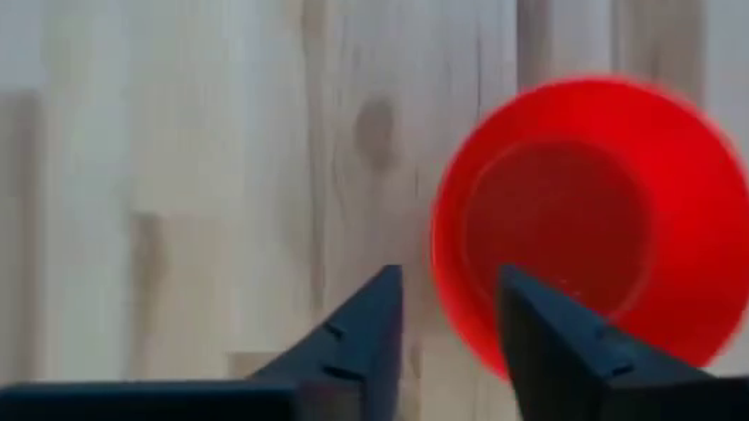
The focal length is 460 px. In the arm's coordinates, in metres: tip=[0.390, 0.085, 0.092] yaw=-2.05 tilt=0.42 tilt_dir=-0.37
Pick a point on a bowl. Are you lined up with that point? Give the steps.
Bowl: pixel (599, 224)
Where the gripper would land: (446, 262)
Error right in the picture: about 0.066 m
Error up in the picture: about 0.015 m
Picture right, in the arm's axes = (cos(yaw), sin(yaw)) = (cos(-2.05), sin(-2.05)) = (-0.461, -0.887)
Picture up, in the arm's axes = (-sin(yaw), cos(yaw)) = (0.887, -0.461)
Move = error right * picture right + error up * picture up = 0.066 * (-0.461, -0.887) + 0.015 * (0.887, -0.461) = (-0.017, -0.065) m
Goal = tip + move = (0.390, 0.085) + (-0.017, -0.065) = (0.373, 0.020) m
Distance to move = sqrt((-0.017)^2 + (-0.065)^2) = 0.067 m
Lined up (within 0.02 m)? 0.067 >= 0.02, so no
